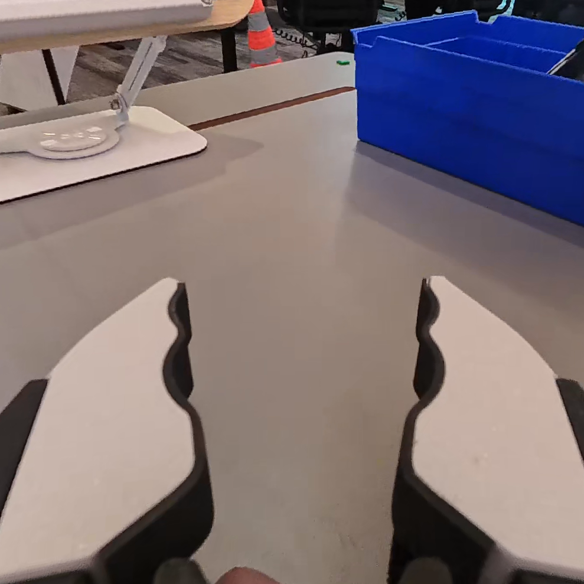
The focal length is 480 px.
Query: How far away from the viewer does the surface at (17, 173) sit in centimeters? Leave out the unit.
Result: 43.4
Query: Camera-to-surface at (78, 527) range in centimeters? Leave out the unit.
Result: 6.4
Query: Can you estimate how far the surface at (411, 473) is from the surface at (78, 527) in centimeters? Leave out the unit.
Result: 4.7
Query: Which of these two is further from the camera: the surface at (79, 61), the surface at (388, 343)?
Result: surface at (79, 61)
Query: How far is the surface at (31, 421) from me, looking through this camera in centimeters? Leave out the unit.
Result: 8.1
Query: Please tell me the depth of the surface at (59, 116) as seen from the camera. Give it in centimeters. Leave out the unit.
Result: 55.9
